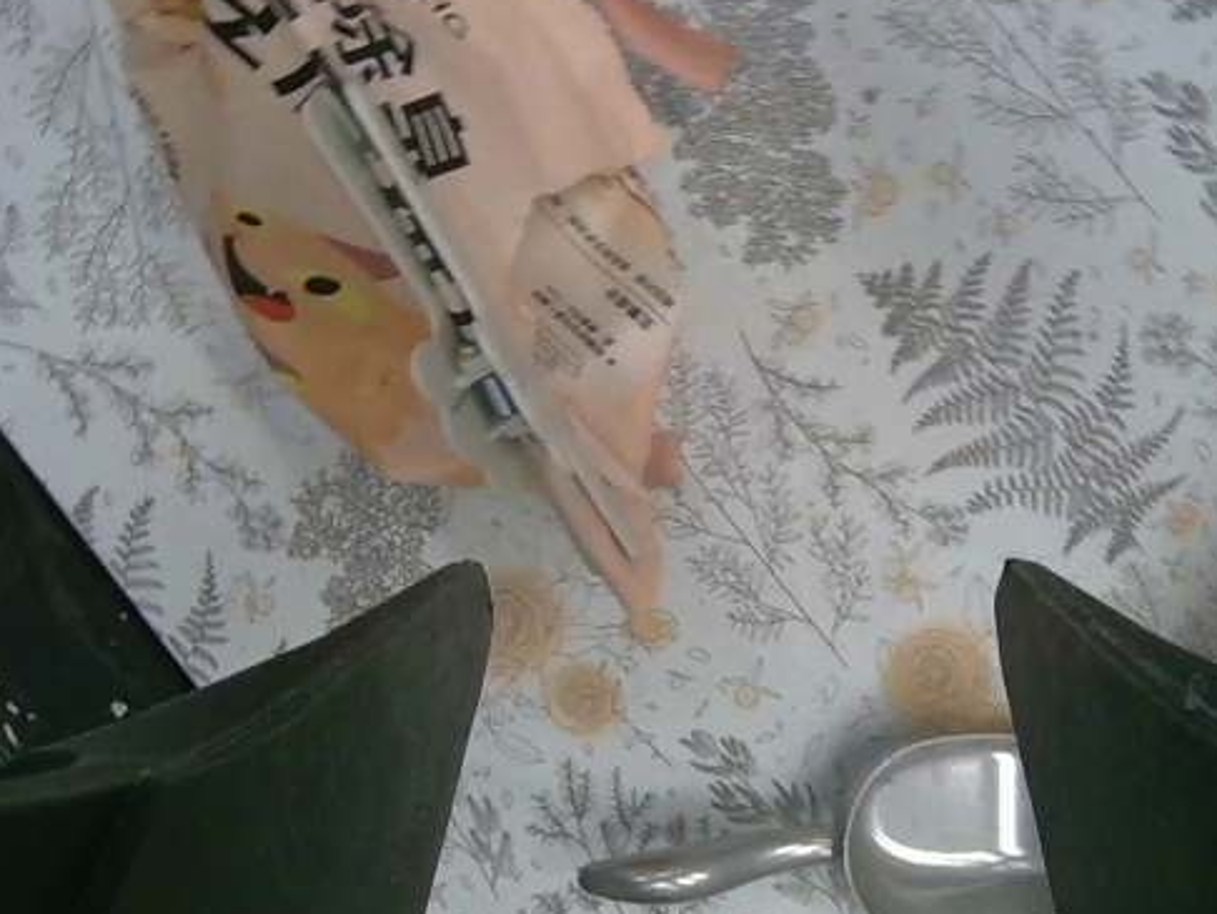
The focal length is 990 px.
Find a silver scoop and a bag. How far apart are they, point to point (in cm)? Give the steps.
Silver scoop: pixel (937, 845), depth: about 40.3 cm
Bag: pixel (396, 121), depth: about 22.9 cm
Gap across the image: about 28.7 cm
Depth gap = 40.3 - 22.9 = 17.4 cm
Distance = sqrt(gap across the image^2 + depth gap^2) = sqrt(28.7^2 + 17.4^2) = 33.6 cm
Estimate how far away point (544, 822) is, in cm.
38.6
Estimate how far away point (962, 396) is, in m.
0.39
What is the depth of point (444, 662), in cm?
12.6
